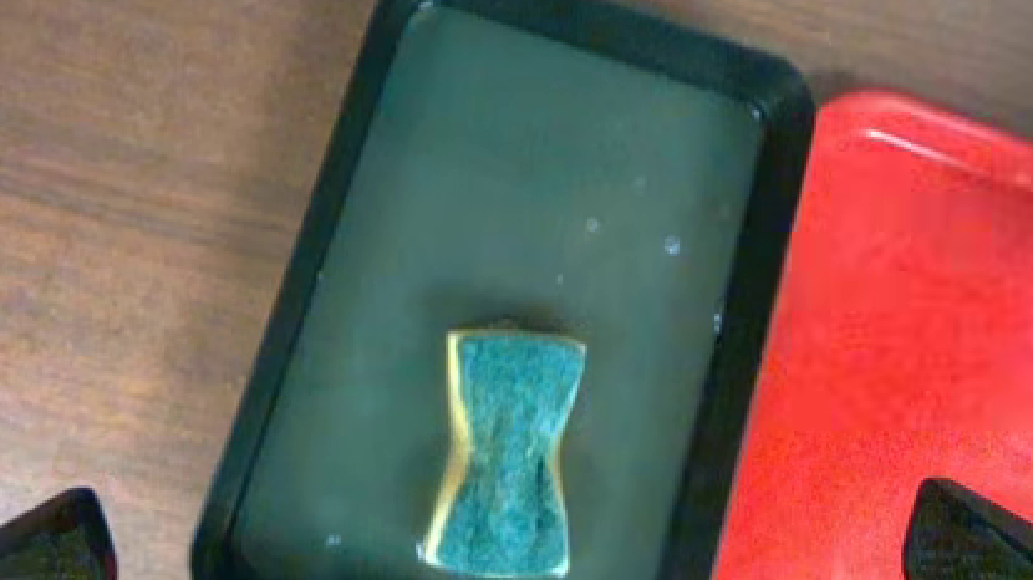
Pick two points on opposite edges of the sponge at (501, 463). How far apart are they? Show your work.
True size ≈ 9.4 cm
Edges: (492, 579), (513, 328)
Apparent size = √((513 - 492)² + (579 - 328)²) = 252 px
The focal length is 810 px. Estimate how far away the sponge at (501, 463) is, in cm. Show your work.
Depth = focal length × true size / apparent size = 810 × 9.4 / 252 = 30.2 cm
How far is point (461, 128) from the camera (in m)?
0.357
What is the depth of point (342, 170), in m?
0.339
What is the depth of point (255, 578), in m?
0.316
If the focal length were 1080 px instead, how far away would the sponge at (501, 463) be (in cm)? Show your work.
Depth = focal length × true size / apparent size = 1080 × 9.4 / 252 = 40.3 cm
